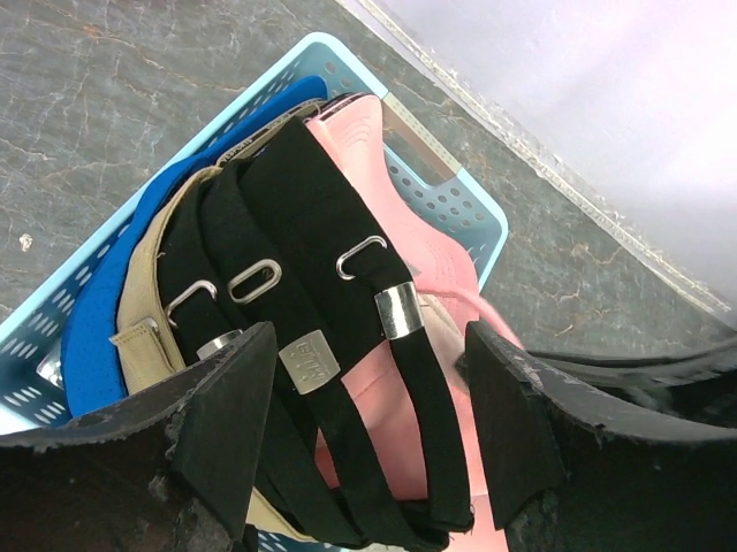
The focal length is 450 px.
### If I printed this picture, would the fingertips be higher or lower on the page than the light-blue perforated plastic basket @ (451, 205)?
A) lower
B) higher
A) lower

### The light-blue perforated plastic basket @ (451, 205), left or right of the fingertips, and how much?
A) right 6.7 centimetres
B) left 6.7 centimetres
A) right 6.7 centimetres

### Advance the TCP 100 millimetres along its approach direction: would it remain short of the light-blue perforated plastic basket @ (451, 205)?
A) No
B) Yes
B) Yes

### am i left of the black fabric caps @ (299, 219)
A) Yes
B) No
B) No

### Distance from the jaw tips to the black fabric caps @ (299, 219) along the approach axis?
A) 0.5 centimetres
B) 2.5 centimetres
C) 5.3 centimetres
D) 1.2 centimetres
C) 5.3 centimetres

